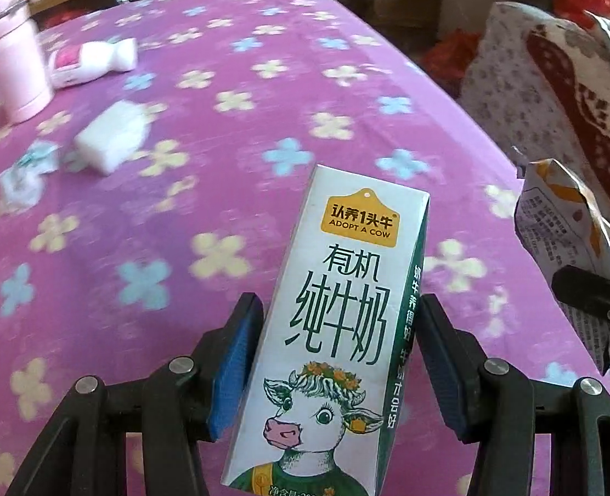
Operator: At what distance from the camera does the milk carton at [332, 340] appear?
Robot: approx. 10.0 centimetres
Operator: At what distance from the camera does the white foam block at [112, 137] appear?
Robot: approx. 22.5 centimetres
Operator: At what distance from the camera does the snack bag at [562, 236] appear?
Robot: approx. 12.3 centimetres
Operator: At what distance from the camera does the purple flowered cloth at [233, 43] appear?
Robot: approx. 36.9 centimetres
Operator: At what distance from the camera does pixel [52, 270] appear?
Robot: approx. 19.2 centimetres
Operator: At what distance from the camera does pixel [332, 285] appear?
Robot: approx. 10.7 centimetres
